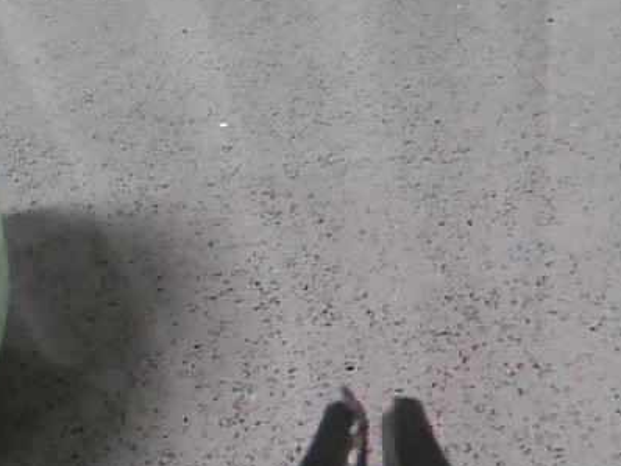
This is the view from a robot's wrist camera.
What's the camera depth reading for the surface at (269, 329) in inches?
I'd say 11.3 inches.

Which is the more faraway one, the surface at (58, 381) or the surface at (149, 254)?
The surface at (149, 254), it's more distant.

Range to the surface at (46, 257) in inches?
That's 13.7 inches.

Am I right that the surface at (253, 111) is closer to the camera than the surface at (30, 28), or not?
Yes.

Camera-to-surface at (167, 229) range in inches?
It's roughly 13.6 inches from the lens.

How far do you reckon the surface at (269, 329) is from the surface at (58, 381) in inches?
roughly 3.1 inches

